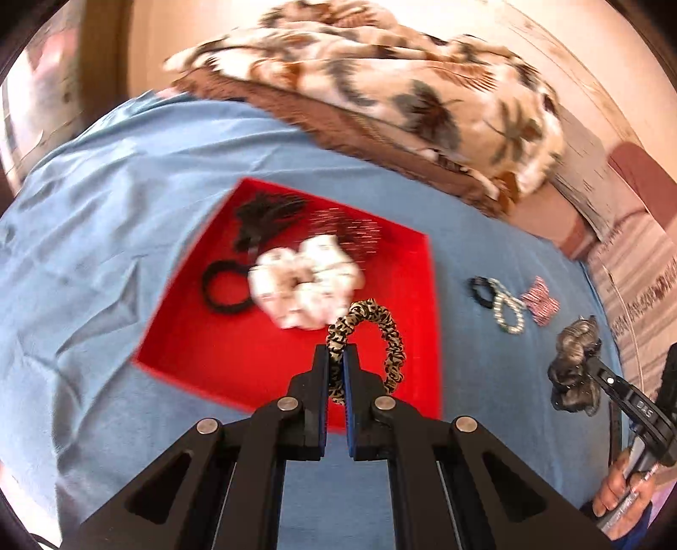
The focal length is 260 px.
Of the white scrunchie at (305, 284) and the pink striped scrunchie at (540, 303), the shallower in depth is the white scrunchie.
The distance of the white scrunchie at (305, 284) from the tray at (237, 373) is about 9.4 centimetres.
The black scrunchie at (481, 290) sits 33.6 centimetres from the camera.
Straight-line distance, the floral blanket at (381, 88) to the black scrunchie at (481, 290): 36.5 centimetres.
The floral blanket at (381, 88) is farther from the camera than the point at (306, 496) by 22.0 centimetres.
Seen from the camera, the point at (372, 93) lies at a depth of 36.2 centimetres.
